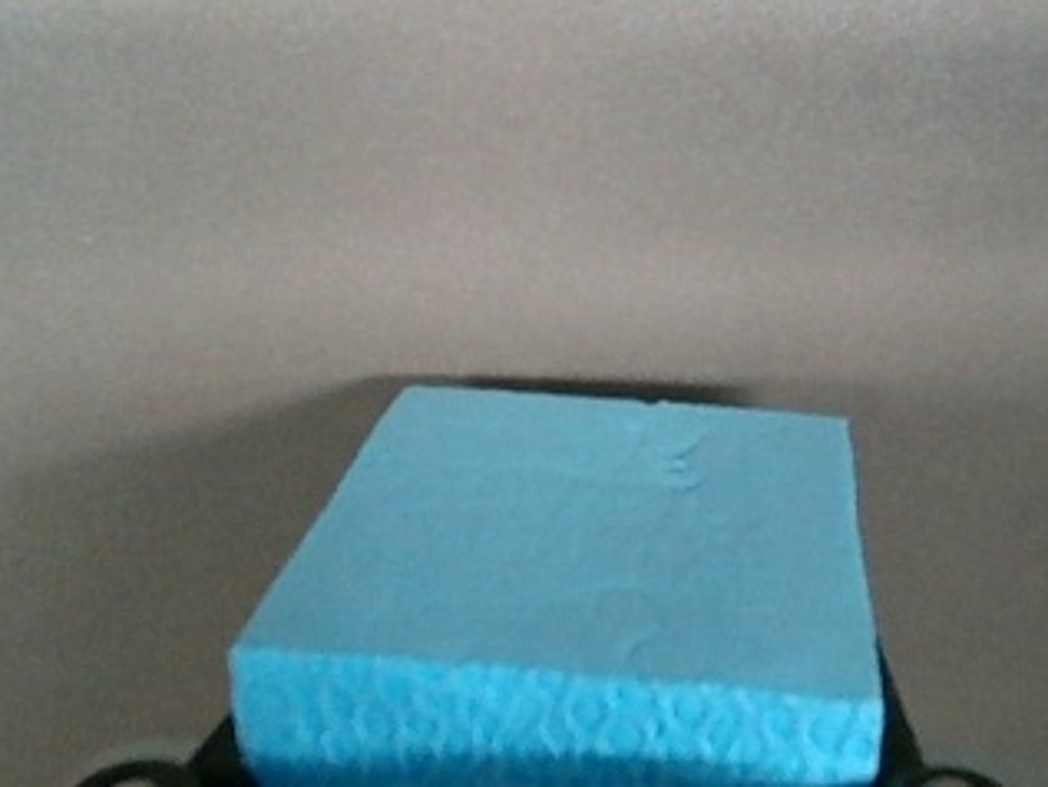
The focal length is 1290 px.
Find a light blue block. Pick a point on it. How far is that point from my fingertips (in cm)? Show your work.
Where the fingertips would meet: at (587, 716), depth ~ 16.4 cm
Light blue block: at (560, 705), depth ~ 11.2 cm
Forward = object depth - fingertip depth = 11.2 - 16.4 = -5.2 cm
Right of the fingertips ~ 0.1 cm
Down from the fingertips ~ -2.1 cm
Distance = sqrt(forward**2 + right**2 + down**2) = sqrt((-5.2)**2 + 0.1**2 + (-2.1)**2) = 5.6 cm
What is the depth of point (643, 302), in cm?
18.3
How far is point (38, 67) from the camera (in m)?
0.165
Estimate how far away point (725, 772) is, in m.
0.113
